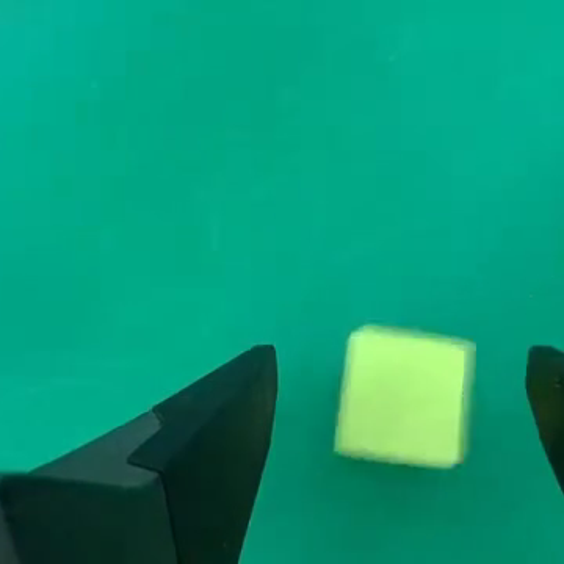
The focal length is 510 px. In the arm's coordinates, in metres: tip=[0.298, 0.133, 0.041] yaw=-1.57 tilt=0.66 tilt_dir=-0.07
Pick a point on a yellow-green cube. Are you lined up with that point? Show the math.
Yellow-green cube: at (401, 397)
Where the gripper would land if it went straight down: (392, 385)
Gap right in the image: about 0.002 m
Gap up in the image: about -0.003 m
Image right, in the arm's axes = (cos(yaw), sin(yaw)) = (cos(-1.57), sin(-1.57)) = (0.001, -1.000)
Image up, in the arm's axes = (-sin(yaw), cos(yaw)) = (1.000, 0.001)
Move = gap right * image right + gap up * image up = 0.002 * (0.001, -1.000) + (-0.003) * (1.000, 0.001) = (-0.003, -0.002) m
Goal = tip + move = (0.298, 0.133) + (-0.003, -0.002) = (0.295, 0.131) m
Distance to move = sqrt((-0.003)^2 + (-0.002)^2) = 0.004 m
Lined up (within 0.02 m)? 0.004 < 0.02, so yes
